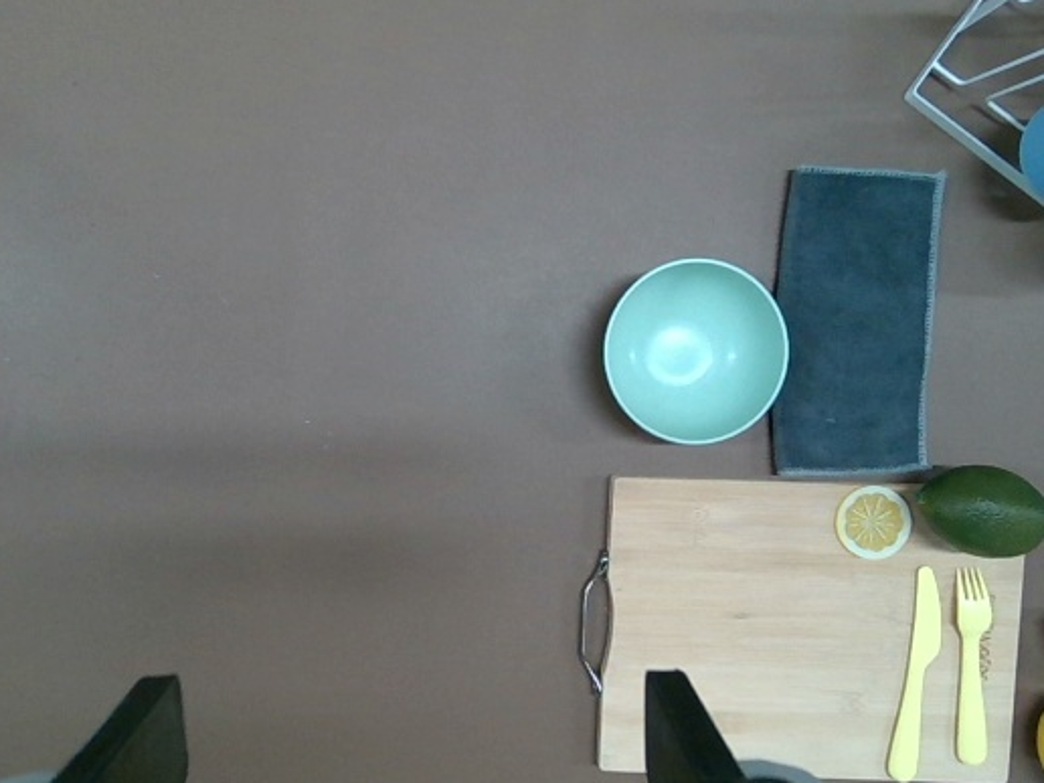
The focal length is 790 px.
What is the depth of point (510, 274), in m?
0.607
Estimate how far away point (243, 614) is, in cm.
62.2
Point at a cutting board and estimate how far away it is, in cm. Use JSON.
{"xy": [739, 593], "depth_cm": 61.0}
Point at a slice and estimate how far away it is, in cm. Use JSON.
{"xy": [875, 518], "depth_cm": 60.5}
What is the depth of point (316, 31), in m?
0.597
